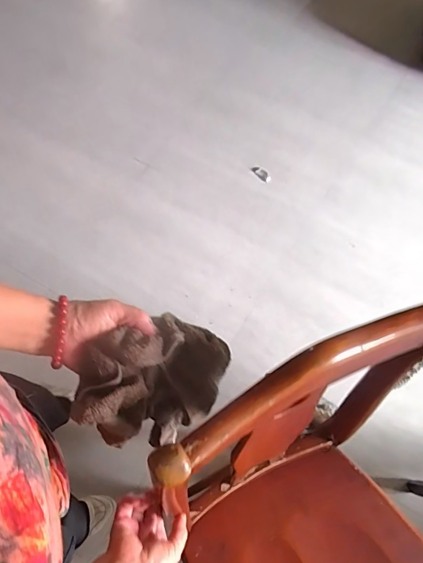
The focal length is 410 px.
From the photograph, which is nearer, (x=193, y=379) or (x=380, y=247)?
(x=193, y=379)

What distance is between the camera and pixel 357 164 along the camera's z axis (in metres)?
1.734

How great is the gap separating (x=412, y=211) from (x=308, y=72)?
24.31 inches

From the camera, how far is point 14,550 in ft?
0.564

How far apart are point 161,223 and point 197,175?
230mm

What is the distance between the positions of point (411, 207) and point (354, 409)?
1.282 m

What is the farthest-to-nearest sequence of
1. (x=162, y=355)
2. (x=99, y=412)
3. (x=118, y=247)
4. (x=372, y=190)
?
1. (x=372, y=190)
2. (x=118, y=247)
3. (x=162, y=355)
4. (x=99, y=412)

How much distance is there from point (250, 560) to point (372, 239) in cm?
127.1

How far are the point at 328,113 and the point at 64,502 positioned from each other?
5.495ft

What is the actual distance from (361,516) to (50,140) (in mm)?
1718

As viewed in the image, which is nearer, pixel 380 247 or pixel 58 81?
pixel 380 247

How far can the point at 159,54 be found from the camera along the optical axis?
74.61 inches

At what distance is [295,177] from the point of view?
1661 millimetres

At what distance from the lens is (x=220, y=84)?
1754 mm

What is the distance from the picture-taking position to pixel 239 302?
1.385m

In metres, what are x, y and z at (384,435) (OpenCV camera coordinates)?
(0.486, 0.454, 1.177)

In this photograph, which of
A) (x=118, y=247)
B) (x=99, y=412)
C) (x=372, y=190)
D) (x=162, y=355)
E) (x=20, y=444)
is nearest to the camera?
(x=20, y=444)

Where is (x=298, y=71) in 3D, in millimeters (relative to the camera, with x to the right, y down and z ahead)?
(276, -694, 1750)

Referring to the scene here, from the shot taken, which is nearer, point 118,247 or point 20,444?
point 20,444

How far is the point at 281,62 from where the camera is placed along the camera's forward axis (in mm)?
1778

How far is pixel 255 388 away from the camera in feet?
1.153

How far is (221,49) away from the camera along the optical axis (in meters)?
1.815

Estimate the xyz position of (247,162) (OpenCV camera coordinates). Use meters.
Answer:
(0.102, -0.385, 1.640)
